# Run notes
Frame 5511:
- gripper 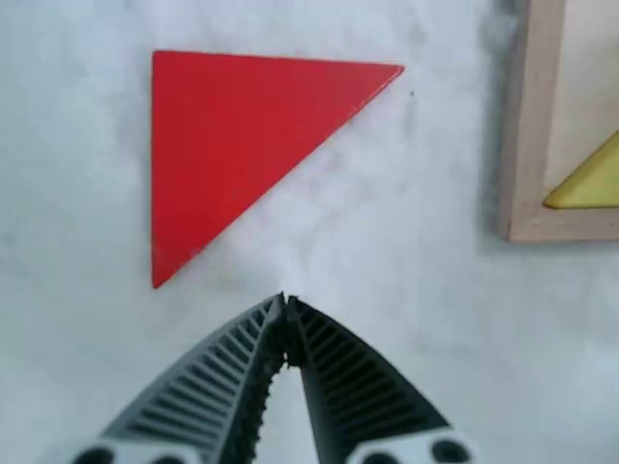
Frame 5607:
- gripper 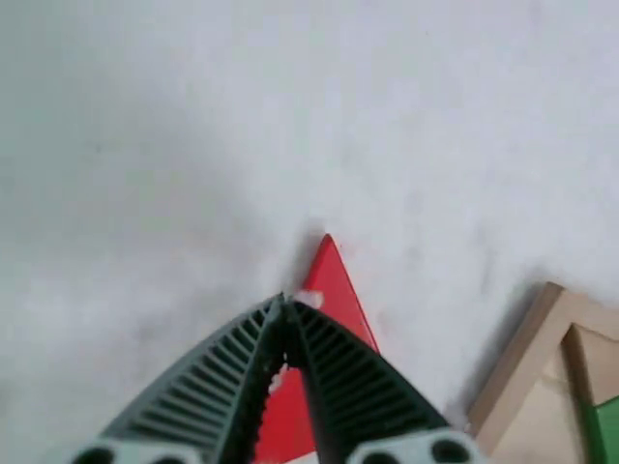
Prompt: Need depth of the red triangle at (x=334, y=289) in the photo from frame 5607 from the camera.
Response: 13.9 centimetres.

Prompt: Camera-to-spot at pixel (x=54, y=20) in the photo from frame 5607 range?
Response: Approximately 12.0 centimetres.

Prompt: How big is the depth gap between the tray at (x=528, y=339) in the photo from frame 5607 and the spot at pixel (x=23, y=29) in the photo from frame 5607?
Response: I'd say 3.0 centimetres.

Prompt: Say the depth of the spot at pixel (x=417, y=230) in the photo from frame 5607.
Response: Looks like 14.3 centimetres.

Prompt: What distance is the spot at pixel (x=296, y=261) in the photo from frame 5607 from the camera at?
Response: Approximately 14.0 centimetres.

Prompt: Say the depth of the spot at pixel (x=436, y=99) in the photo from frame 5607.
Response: It's 13.5 centimetres away.

